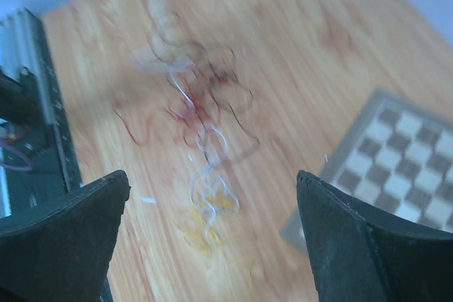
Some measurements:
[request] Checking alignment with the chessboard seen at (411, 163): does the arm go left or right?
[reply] right
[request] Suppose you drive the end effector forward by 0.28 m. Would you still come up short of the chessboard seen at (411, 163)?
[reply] No
